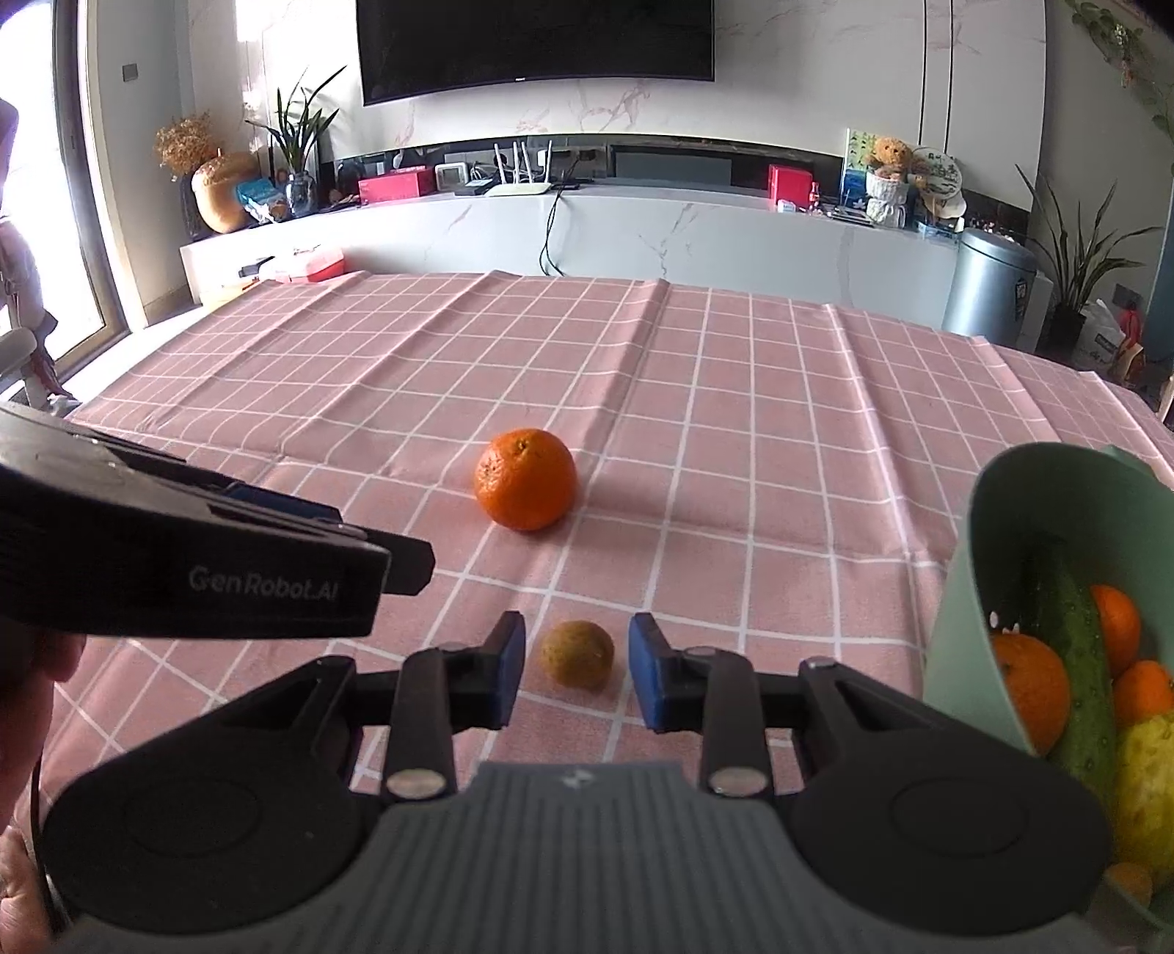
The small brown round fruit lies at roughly 17.3 cm from the camera.
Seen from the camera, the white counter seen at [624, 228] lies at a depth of 151.2 cm.
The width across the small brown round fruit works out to 2.5 cm.
